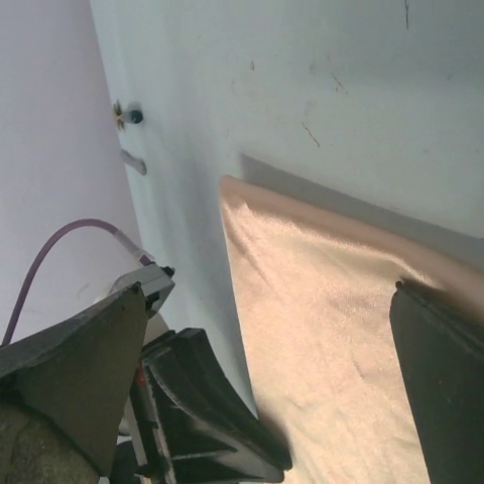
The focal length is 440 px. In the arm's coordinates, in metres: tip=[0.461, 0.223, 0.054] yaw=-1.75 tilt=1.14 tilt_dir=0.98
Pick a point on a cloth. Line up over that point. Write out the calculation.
Cloth: at (318, 264)
Going straight down, the gripper lands at: (352, 266)
Gap right in the image ≈ -0.022 m
Gap up in the image ≈ -0.012 m
Image right, in the arm's axes = (cos(yaw), sin(yaw)) = (cos(-1.75), sin(-1.75)) = (-0.178, -0.984)
Image up, in the arm's axes = (-sin(yaw), cos(yaw)) = (0.984, -0.178)
Move = gap right × image right + gap up × image up = -0.022 × (-0.178, -0.984) + (-0.012) × (0.984, -0.178) = (-0.008, 0.024) m
Goal = tip + move = (0.461, 0.223) + (-0.008, 0.024) = (0.453, 0.247) m
Distance to move = √((-0.008)² + 0.024²) = 0.025 m
Lined up before moving (within 0.02 m)? 0.025 ≥ 0.02, so no
